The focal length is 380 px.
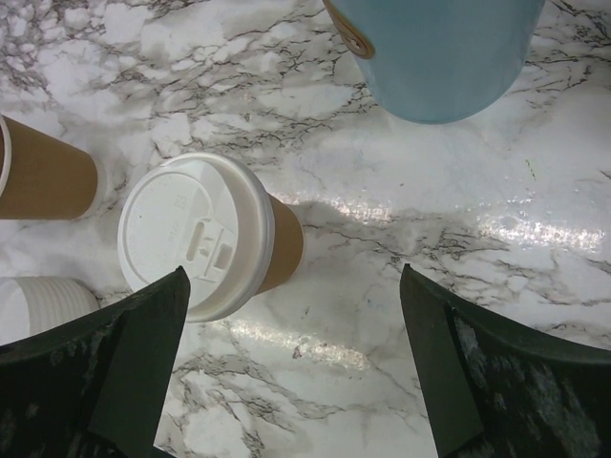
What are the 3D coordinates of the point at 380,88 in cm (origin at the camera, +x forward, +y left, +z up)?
(22.3, -4.3, 8.5)

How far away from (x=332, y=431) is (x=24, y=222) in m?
0.367

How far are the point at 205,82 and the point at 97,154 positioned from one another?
0.131m

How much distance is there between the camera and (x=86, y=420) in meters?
0.081

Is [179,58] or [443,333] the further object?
[179,58]

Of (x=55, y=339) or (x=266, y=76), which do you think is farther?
(x=266, y=76)

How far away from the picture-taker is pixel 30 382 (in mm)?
65

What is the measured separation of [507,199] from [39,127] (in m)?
0.443

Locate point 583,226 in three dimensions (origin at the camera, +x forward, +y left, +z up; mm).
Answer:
(209, -156, 3)

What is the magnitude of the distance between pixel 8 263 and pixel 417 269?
0.411 metres

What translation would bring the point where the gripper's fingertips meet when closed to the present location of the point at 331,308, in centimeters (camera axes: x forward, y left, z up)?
(10.9, -2.2, -3.4)

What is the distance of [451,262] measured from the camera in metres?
0.233

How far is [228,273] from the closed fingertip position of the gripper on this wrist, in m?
0.037

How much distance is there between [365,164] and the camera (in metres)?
0.258

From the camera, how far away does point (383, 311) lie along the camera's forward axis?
24.5 cm

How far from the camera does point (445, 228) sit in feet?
0.774

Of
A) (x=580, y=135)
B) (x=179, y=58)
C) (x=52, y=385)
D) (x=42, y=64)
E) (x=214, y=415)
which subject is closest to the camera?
(x=52, y=385)

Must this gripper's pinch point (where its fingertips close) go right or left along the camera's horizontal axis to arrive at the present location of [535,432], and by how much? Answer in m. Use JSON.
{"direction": "right", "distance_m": 0.045}

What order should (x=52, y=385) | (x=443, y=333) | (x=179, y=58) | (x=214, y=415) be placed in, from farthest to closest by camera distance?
(x=179, y=58) → (x=214, y=415) → (x=443, y=333) → (x=52, y=385)

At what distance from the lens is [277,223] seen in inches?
8.49

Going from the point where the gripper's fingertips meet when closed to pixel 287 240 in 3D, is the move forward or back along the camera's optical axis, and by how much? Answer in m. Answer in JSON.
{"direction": "forward", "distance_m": 0.082}

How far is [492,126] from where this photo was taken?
23.1 cm

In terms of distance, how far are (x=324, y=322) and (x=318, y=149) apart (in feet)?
0.403

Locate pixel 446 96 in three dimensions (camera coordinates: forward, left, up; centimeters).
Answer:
(20.9, -7.8, 7.5)

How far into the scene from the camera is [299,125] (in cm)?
27.9

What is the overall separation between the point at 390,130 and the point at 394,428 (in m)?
0.195

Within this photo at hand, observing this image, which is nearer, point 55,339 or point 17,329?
point 55,339
